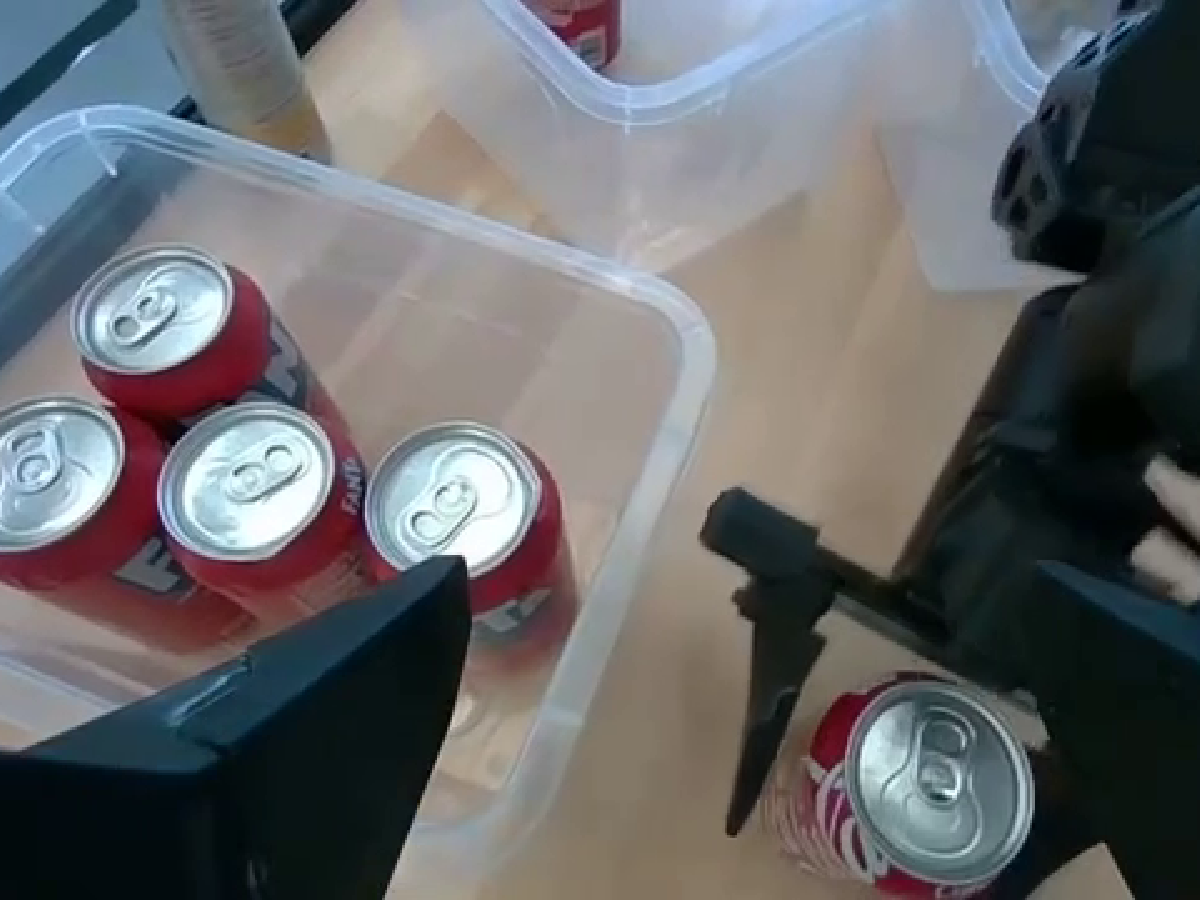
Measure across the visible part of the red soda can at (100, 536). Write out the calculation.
Actual size ~ 6.6 cm
Opposite edges: (70, 608), (149, 425)
Size in the image = sqrt((149 - 70)**2 + (608 - 425)**2) = 199 px
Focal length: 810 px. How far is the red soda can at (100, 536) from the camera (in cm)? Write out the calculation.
Depth = focal length * actual size / size in the image = 810 * 6.6 / 199 = 26.9 cm
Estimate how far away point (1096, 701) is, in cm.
8.8
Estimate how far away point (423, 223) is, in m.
0.269
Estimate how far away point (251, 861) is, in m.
0.061
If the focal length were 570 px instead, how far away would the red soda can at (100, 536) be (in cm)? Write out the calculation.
Depth = focal length * actual size / size in the image = 570 * 6.6 / 199 = 18.9 cm
